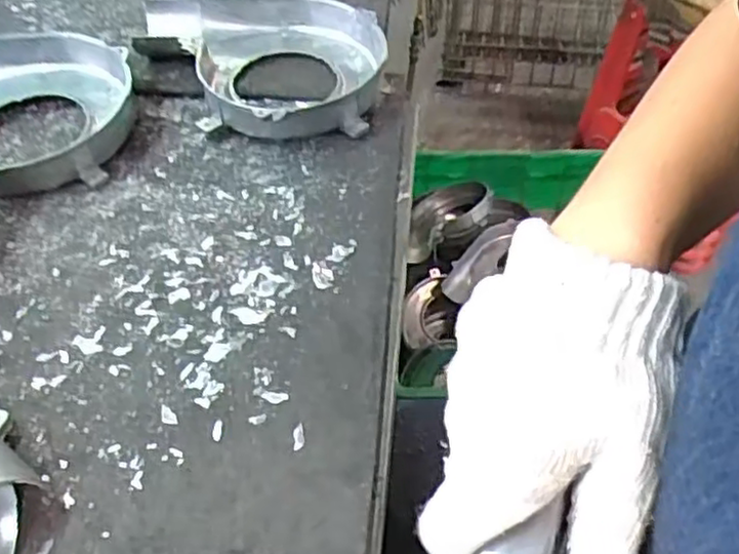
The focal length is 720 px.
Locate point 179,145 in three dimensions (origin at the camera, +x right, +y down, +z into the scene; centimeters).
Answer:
(-13.6, -9.4, 52.0)

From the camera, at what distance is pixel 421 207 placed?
1231mm

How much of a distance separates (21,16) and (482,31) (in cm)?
107.5

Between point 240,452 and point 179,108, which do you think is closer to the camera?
point 240,452

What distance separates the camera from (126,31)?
608 millimetres

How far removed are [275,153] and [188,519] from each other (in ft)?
0.89

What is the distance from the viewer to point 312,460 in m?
0.34

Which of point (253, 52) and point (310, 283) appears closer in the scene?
point (310, 283)

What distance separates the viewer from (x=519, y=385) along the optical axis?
258 mm

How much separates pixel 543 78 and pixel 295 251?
1268mm

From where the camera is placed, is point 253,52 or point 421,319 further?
point 421,319

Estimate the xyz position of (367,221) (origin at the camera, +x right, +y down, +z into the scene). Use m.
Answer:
(-0.001, -0.036, 0.462)

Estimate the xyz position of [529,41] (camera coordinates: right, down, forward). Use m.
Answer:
(0.338, -0.497, 1.517)

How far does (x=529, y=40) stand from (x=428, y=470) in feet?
4.20

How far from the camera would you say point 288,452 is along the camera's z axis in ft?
1.14

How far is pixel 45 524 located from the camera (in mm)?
326

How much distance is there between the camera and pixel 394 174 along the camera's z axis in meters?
0.50

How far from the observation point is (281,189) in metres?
0.48

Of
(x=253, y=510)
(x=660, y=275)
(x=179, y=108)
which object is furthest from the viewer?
(x=179, y=108)

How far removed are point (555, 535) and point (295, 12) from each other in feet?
1.52

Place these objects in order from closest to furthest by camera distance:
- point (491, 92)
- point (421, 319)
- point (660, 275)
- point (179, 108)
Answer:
point (660, 275)
point (179, 108)
point (421, 319)
point (491, 92)

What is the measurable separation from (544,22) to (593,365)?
4.631 ft

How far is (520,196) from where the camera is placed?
1254 millimetres
